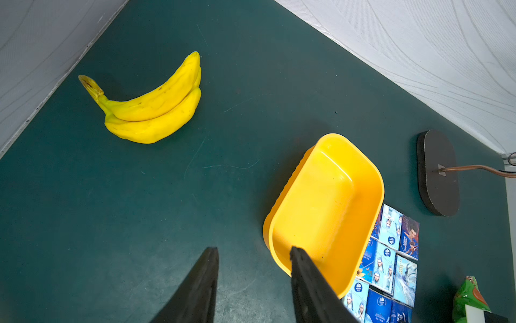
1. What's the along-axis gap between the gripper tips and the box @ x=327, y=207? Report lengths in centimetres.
Approximately 22.0 cm.
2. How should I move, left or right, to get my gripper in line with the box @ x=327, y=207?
Looks like right.
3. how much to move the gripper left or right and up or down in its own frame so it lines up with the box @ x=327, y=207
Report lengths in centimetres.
Go 14.4 cm right and 16.0 cm down.
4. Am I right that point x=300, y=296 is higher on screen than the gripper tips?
No.
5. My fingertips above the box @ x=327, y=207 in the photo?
No.
